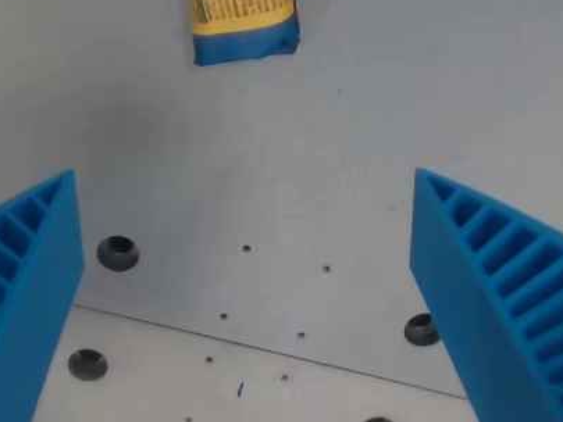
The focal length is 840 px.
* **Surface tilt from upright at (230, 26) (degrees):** 74 degrees
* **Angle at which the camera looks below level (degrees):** 62 degrees
